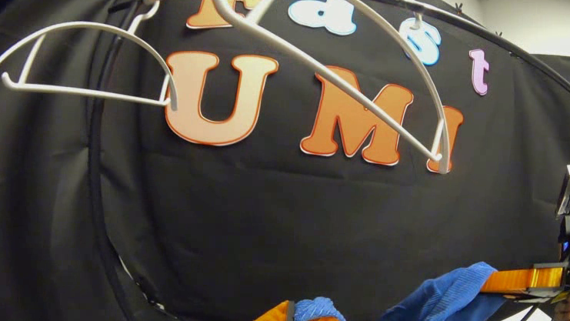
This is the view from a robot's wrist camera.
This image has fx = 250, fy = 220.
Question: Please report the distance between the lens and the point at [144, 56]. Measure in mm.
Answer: 571 mm

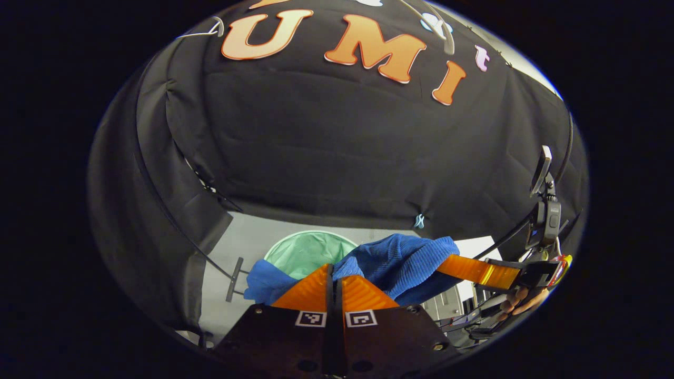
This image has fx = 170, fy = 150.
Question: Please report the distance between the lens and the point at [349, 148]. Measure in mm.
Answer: 722 mm

